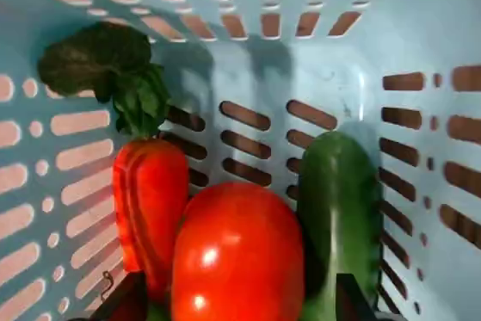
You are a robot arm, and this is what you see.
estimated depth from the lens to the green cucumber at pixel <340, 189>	18 cm
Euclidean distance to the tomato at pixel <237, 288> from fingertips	1 cm
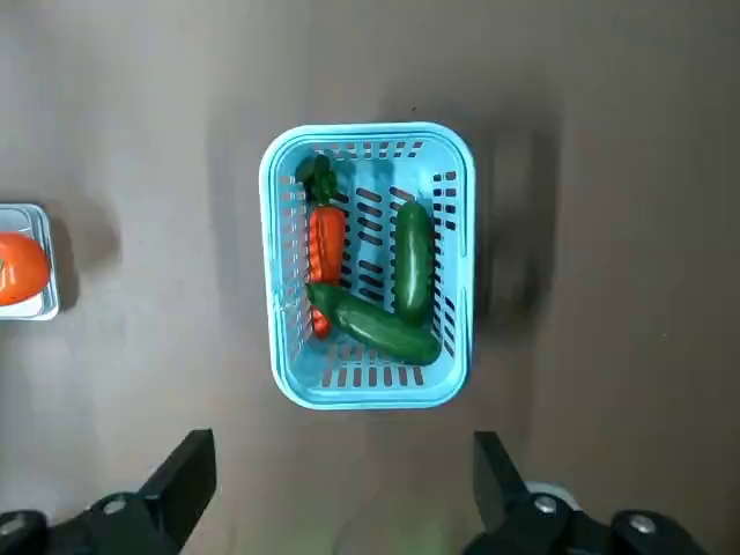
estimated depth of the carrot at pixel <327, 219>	53 cm
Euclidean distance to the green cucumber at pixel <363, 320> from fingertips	35 cm
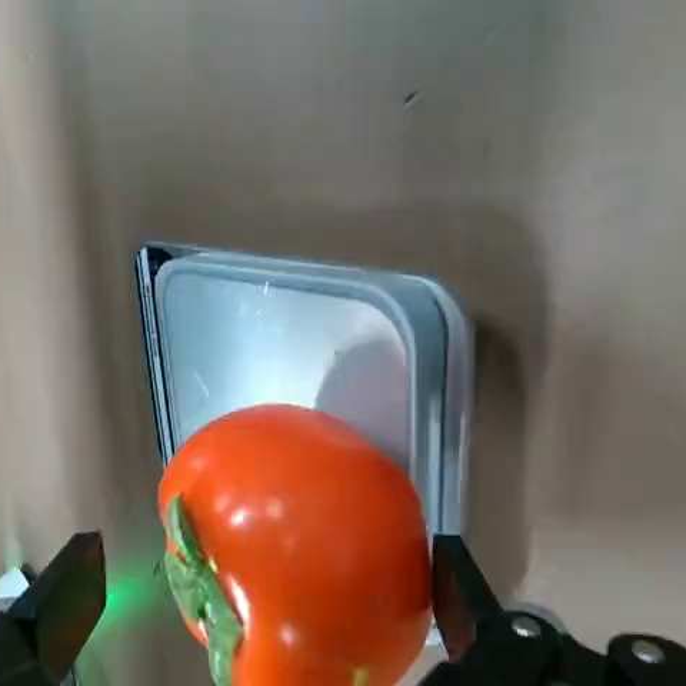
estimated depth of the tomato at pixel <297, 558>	13 cm
